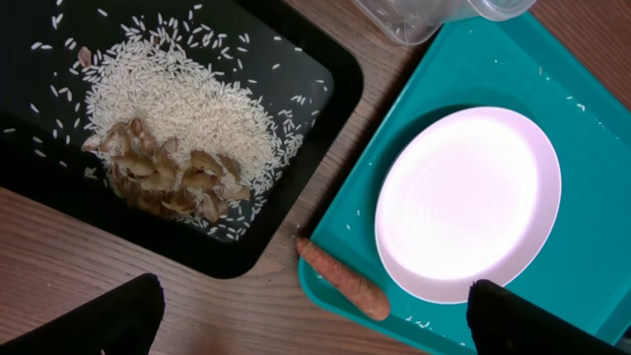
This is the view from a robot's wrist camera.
<question>Would telling the robot to swing its gripper rightward in the camera frame send it toward it or away from it, with respect to the carrot?</question>
<answer>Toward it.</answer>
<question>If a spotlight crossed the photo starting at the right edge, would it light the white bowl at (469,196) after or before lighting the centre?</question>
<answer>Before.</answer>
<question>If you covered the half of the photo that does show the part of the black tray at (34,176), which half would stay visible, right or left?</question>
<answer>Right.</answer>
